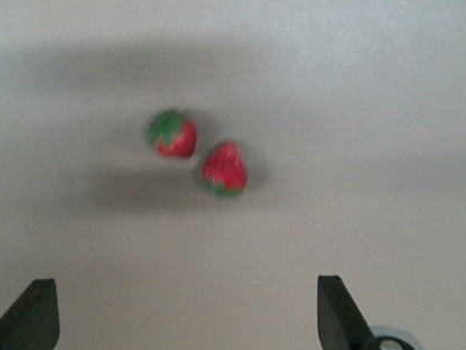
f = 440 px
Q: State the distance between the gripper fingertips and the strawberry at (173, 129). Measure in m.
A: 0.133 m
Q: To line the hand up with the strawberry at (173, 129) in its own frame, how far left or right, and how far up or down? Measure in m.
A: left by 0.016 m / up by 0.043 m
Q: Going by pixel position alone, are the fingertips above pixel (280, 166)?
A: no
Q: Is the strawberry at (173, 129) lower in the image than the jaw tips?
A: no
